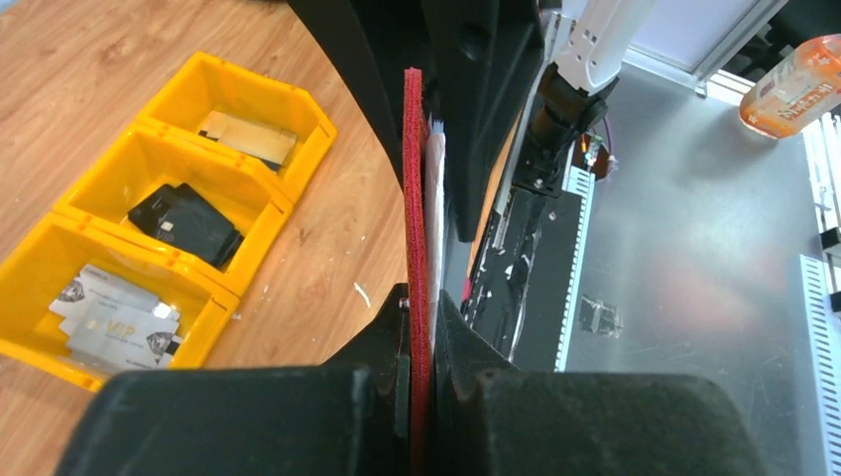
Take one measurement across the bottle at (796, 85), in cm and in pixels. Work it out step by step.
True span ≈ 10.7 cm
Edge pixels: (780, 63), (819, 116)
Apparent span = √((819 − 780)² + (116 − 63)²) = 66 px
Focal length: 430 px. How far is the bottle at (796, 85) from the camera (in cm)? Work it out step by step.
Distance from the camera = focal length × true span ÷ apparent span = 430 × 10.7 ÷ 66 = 69.7 cm
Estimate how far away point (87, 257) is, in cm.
43.5
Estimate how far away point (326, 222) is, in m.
0.521
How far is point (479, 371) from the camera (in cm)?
7.8
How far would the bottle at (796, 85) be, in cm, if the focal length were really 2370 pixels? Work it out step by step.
Distance from the camera = focal length × true span ÷ apparent span = 2370 × 10.7 ÷ 66 = 384.2 cm
